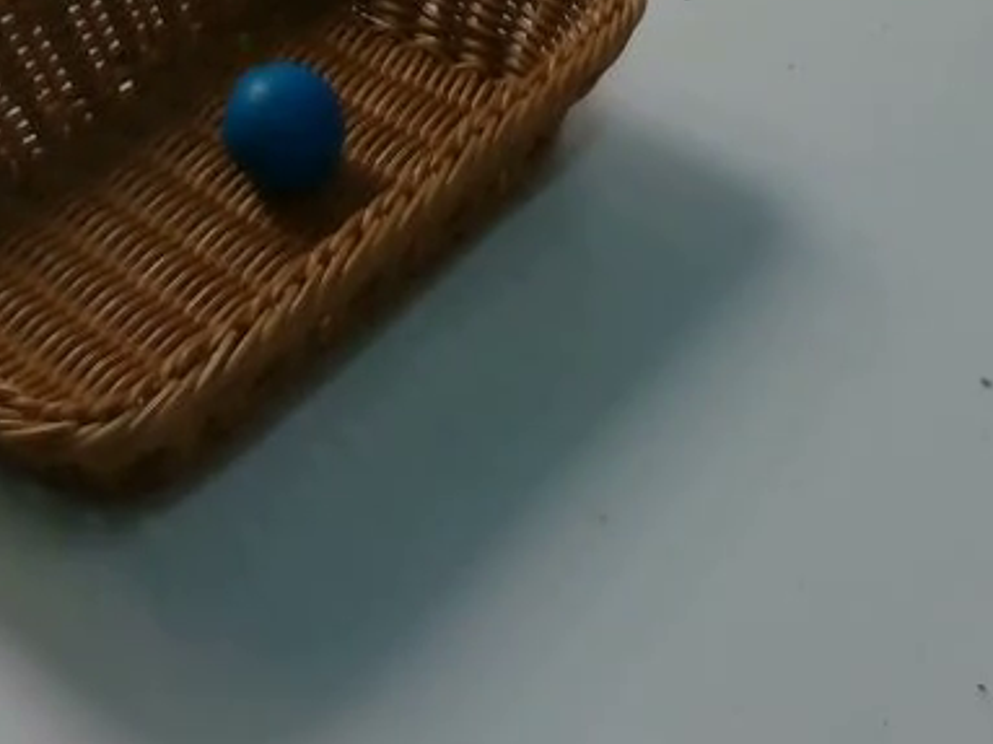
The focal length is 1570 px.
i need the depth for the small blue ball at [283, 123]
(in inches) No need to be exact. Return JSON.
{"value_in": 21}
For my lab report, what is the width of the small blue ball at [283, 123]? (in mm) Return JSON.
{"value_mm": 42}
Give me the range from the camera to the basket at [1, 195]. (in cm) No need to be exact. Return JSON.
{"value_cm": 57}
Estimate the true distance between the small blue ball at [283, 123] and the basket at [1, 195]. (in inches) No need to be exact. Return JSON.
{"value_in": 4}
